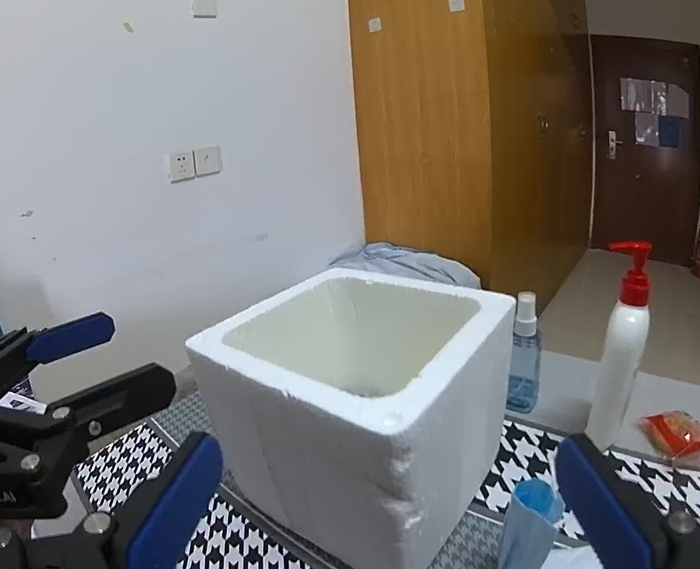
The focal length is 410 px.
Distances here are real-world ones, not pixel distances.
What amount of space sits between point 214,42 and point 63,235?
72.8 centimetres

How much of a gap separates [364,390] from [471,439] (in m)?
0.164

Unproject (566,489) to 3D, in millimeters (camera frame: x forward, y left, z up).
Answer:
(87, -57, -54)

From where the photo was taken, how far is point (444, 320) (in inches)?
12.38

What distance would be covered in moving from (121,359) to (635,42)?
4.093 metres

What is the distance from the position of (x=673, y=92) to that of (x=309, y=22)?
3.091 m

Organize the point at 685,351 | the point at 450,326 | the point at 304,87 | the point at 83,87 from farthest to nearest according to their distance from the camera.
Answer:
the point at 685,351 > the point at 304,87 > the point at 83,87 > the point at 450,326

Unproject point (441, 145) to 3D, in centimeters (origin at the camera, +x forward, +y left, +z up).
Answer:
(140.6, -32.7, 51.8)

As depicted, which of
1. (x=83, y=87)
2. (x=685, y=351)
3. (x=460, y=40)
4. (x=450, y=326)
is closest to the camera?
(x=450, y=326)

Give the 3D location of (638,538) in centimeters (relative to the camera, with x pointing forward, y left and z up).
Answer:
(5.2, -5.6, -4.9)

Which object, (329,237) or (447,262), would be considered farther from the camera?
(329,237)

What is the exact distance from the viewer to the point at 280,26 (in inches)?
48.40

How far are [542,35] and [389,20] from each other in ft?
2.973

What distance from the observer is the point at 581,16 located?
7.898ft

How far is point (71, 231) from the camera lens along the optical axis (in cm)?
87.6

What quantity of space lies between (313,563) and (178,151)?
1.130m

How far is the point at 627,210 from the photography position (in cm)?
296.8

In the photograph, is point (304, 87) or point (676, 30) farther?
point (676, 30)

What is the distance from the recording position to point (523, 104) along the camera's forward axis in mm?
1490

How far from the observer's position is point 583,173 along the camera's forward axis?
2.726m

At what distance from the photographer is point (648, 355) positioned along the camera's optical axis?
1.640 metres

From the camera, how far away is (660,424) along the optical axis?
11.78 inches

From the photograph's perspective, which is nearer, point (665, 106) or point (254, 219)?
point (254, 219)
